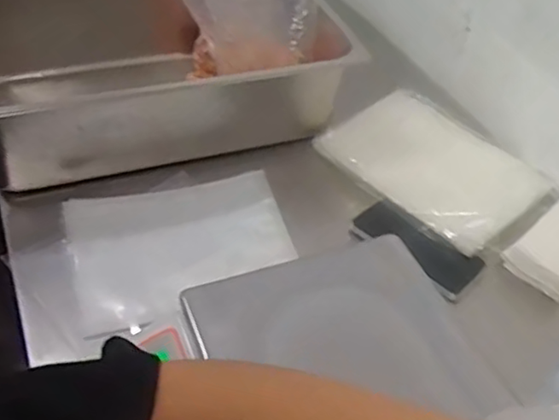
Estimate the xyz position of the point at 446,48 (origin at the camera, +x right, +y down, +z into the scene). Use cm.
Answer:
(29.2, -28.2, 109.4)

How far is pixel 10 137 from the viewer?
2.538ft

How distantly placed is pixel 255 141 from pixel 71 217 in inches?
10.97

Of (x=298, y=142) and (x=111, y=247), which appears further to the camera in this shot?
(x=298, y=142)

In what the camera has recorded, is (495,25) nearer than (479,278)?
No

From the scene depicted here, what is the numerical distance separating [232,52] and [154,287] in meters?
0.38

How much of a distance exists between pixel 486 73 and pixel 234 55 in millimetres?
409

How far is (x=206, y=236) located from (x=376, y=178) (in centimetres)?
25.2

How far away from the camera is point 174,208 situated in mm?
831

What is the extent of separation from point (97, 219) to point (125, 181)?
0.10 metres

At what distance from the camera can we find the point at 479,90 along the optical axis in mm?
1050

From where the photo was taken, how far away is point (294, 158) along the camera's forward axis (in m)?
0.91

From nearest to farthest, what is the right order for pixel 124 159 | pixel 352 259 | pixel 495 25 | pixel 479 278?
pixel 352 259 < pixel 479 278 < pixel 124 159 < pixel 495 25

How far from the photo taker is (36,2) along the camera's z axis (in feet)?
3.34

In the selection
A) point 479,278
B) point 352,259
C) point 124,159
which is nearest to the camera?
point 352,259

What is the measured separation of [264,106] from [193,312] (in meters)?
0.38

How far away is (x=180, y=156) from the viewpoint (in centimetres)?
89.4

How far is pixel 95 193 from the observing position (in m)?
0.84

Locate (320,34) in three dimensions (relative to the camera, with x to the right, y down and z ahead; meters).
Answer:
(0.062, -0.264, 0.951)

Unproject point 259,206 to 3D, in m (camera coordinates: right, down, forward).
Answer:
(-0.027, -0.005, 0.841)

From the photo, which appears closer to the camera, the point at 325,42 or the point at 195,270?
the point at 195,270

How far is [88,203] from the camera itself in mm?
821

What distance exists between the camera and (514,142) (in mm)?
995
